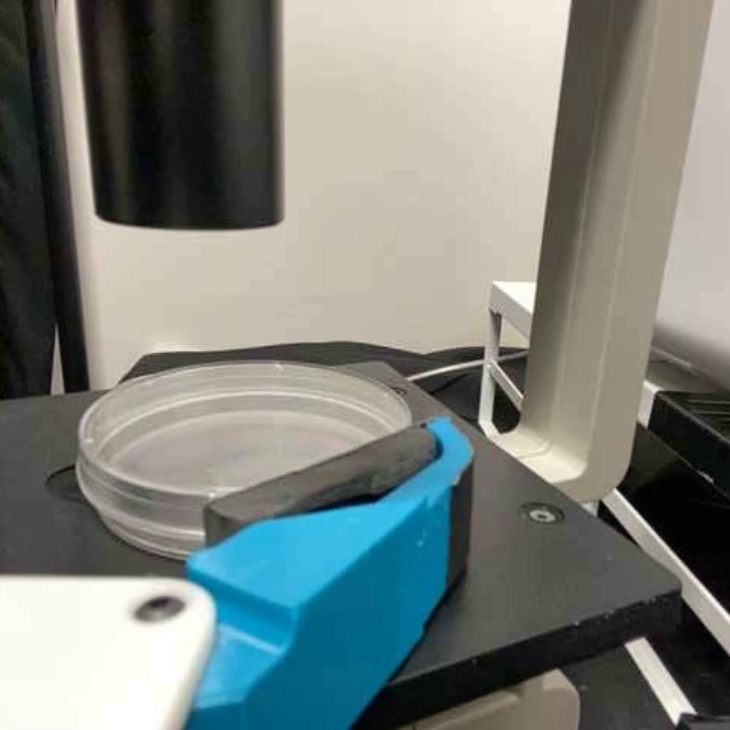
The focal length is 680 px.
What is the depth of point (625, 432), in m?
0.226
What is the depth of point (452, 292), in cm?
84.5
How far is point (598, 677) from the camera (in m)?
0.337
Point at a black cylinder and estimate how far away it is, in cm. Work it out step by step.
Location: (180, 72)
Endpoints: (87, 115), (278, 112)
Size in the image = √((278 - 87)² + (115 - 112)²) = 191 px
Actual size ≈ 4.0 cm
Distance = focal length · actual size / size in the image = 680 · 4.0 / 191 = 14.2 cm
